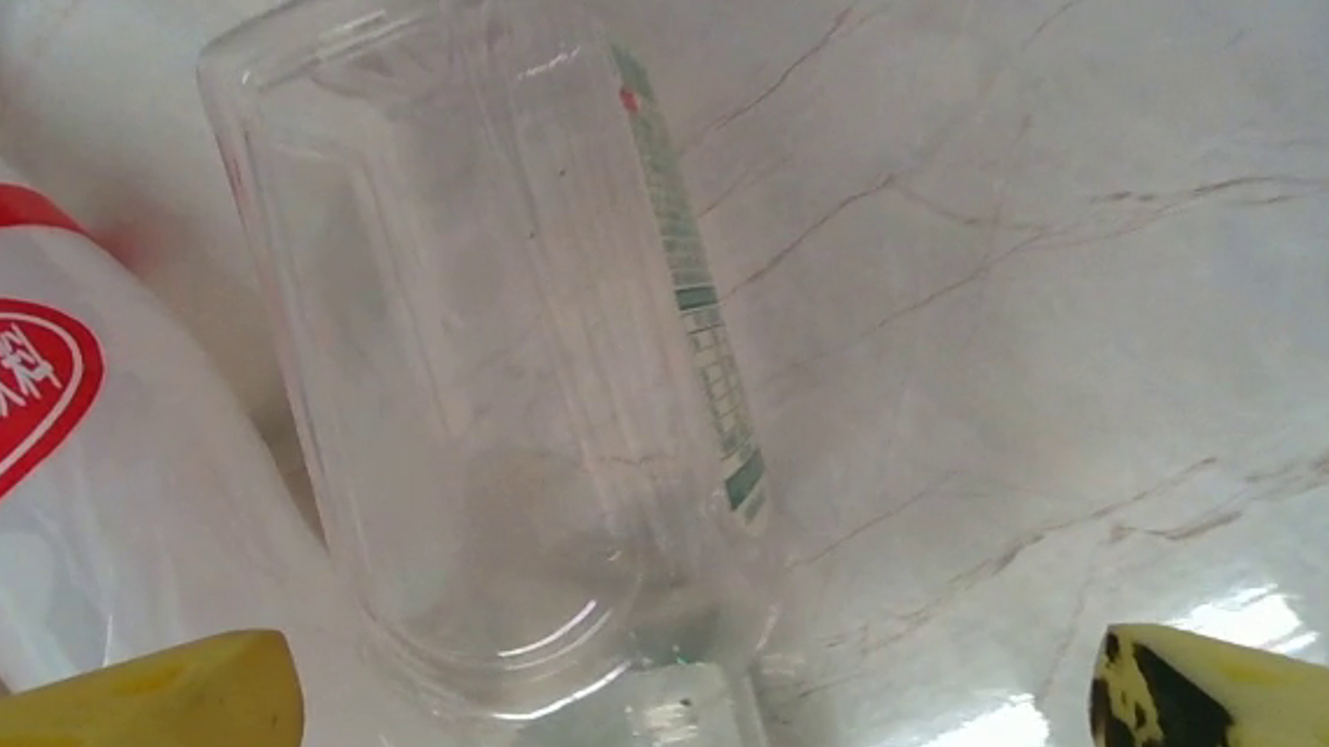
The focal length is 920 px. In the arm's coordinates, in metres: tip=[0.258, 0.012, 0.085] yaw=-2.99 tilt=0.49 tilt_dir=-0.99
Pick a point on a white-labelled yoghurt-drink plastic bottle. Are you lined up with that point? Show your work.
White-labelled yoghurt-drink plastic bottle: pixel (120, 519)
Going straight down, the gripper lands at: (783, 517)
Error right in the image: about -0.099 m
Error up in the image: about 0.006 m
Image right, in the arm's axes = (cos(yaw), sin(yaw)) = (cos(-2.99), sin(-2.99)) = (-0.989, -0.151)
Image up, in the arm's axes = (-sin(yaw), cos(yaw)) = (0.151, -0.989)
Move = error right * image right + error up * image up = -0.099 * (-0.989, -0.151) + 0.006 * (0.151, -0.989) = (0.099, 0.009) m
Target = tip + move = (0.258, 0.012) + (0.099, 0.009) = (0.357, 0.021) m
Length of the move = sqrt(0.099^2 + 0.009^2) = 0.099 m
Lined up (within 0.02 m)? 0.099 >= 0.02, so no
